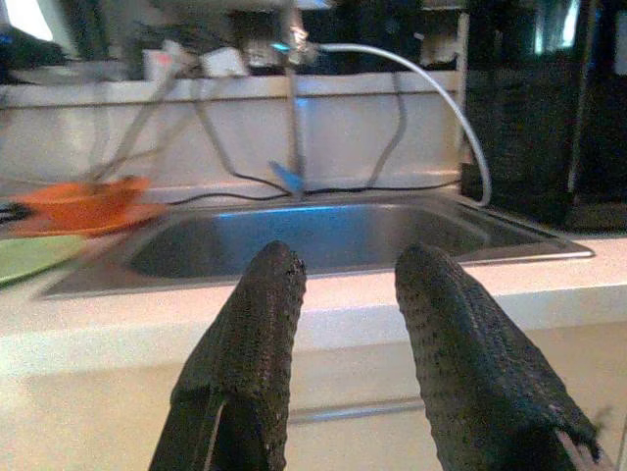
The distance from the camera to pixel (344, 395) comes out to 35.6 centimeters.
Comparing the thin metal tap at (291, 117) and the curved white hose at (452, 103), the more distant object is the thin metal tap.
From the viewpoint of this photo, pixel (226, 345) is 6.6 centimeters away.
From where the picture was taken, pixel (244, 350) is about 6.5 centimeters away.
Weighing pixel (182, 380) against pixel (258, 65) for camera distance, the nearer is pixel (182, 380).
The estimated depth of pixel (276, 420) from the camera is 6.4 centimeters.
Measured from the camera, pixel (442, 411) is 7.0 centimeters away.
